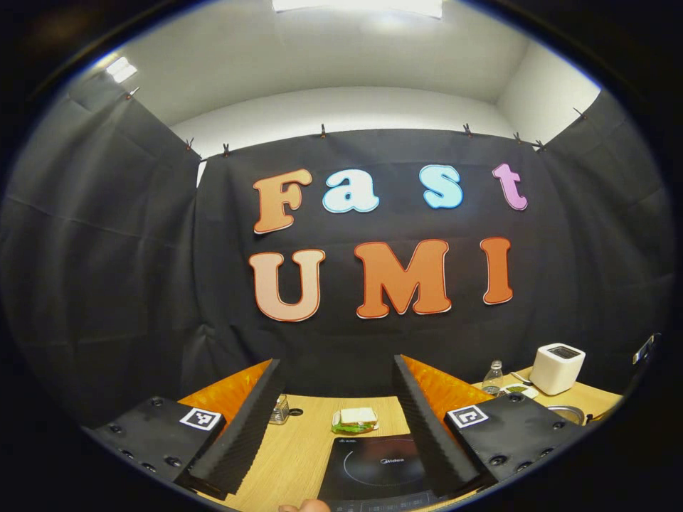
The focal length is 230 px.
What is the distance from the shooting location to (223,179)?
0.983m

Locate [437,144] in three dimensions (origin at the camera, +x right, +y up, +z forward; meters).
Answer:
(0.468, 0.607, 0.903)

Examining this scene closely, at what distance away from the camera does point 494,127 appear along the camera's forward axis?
1374mm

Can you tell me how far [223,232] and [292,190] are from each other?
0.380 metres

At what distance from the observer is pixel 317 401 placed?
2.186 feet

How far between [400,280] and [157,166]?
1.086m

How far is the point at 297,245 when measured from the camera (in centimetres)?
88.5

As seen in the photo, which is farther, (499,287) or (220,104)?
(220,104)

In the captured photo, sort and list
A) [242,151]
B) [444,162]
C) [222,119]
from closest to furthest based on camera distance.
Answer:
[444,162] → [242,151] → [222,119]

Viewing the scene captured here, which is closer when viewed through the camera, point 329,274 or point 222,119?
point 329,274

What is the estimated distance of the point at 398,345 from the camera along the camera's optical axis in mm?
776

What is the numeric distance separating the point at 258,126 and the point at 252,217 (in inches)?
51.31

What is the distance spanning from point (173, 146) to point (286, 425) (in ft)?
4.286

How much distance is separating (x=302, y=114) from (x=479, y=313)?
1.989m

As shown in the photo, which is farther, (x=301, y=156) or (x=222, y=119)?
(x=222, y=119)

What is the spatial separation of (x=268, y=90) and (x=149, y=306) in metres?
2.458

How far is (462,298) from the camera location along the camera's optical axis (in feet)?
2.568

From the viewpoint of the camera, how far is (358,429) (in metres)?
0.446

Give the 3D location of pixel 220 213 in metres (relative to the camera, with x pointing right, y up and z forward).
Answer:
(-0.562, 0.228, 0.943)

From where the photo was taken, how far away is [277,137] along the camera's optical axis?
1.073 m

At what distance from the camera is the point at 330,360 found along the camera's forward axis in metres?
0.791

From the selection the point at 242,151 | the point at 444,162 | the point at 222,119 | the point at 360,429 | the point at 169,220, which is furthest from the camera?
the point at 222,119

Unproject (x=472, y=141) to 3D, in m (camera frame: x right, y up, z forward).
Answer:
(0.681, 0.665, 0.886)
